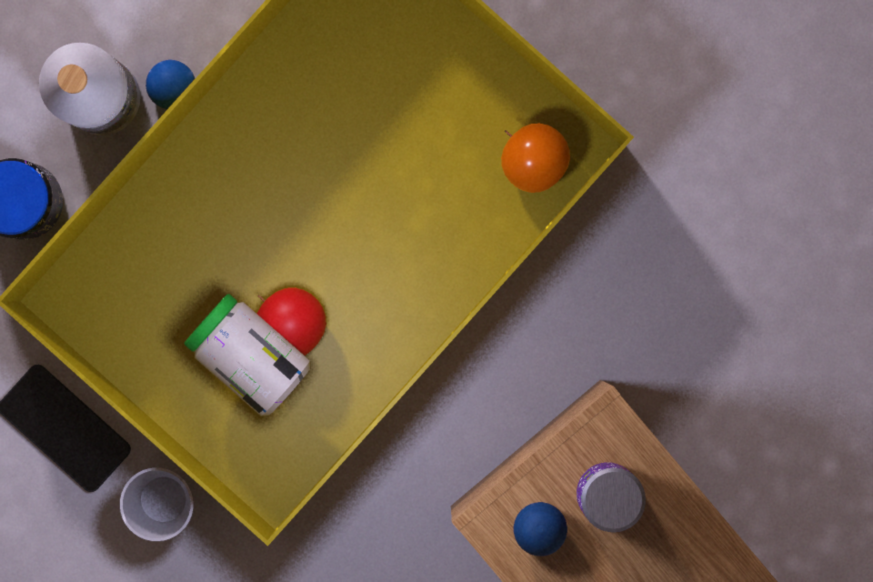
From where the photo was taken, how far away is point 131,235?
3.740 metres

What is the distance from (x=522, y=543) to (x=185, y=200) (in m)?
0.618

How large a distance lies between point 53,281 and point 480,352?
0.496m

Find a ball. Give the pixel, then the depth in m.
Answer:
[540, 528], 3.405 m

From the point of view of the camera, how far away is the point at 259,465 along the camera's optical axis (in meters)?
3.740

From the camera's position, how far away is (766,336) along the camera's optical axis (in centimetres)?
374.3

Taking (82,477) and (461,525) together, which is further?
(82,477)

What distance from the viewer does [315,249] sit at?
374.0 centimetres

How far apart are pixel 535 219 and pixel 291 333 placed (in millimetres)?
315

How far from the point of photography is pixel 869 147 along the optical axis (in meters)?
3.744

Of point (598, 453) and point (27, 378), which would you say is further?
point (27, 378)

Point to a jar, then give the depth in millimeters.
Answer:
(247,356), 3595 millimeters

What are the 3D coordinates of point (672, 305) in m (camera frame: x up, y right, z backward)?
(-0.016, 0.270, -3.743)

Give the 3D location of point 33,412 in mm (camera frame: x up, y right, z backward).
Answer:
(-139, -461, -3735)

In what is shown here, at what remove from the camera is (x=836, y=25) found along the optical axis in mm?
3744

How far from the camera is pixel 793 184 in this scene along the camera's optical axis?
3.744 meters

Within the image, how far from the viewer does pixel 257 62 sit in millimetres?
3741

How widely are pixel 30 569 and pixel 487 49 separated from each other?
0.793 metres

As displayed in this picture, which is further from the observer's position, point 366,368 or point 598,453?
point 366,368
